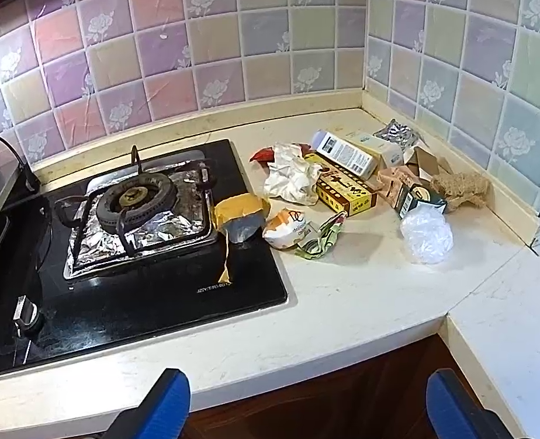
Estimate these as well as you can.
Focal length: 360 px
What's the distance to the white box at column 343, row 154 from the camera position, in m? 0.535
Q: distance between the gas stove at column 131, row 211 and the yellow wrapper at column 241, row 215, in m? 0.160
Which is nearer to us in this shot, the spot at column 202, row 55 or the yellow-red carton at column 346, row 192? yellow-red carton at column 346, row 192
How far is the gas stove at column 131, row 211 from where the picture was taken, in m? 0.466
What's the z-distance of the cream counter at column 365, row 304 from the camera, in m? 0.360
What's the range from the camera to the yellow wrapper at column 241, row 215, in m? 0.425
What's the range from the camera to the spot at column 460, row 307, in m? 0.341
I want to know how far the spot at column 172, row 397 is from the camera. [m] 0.096
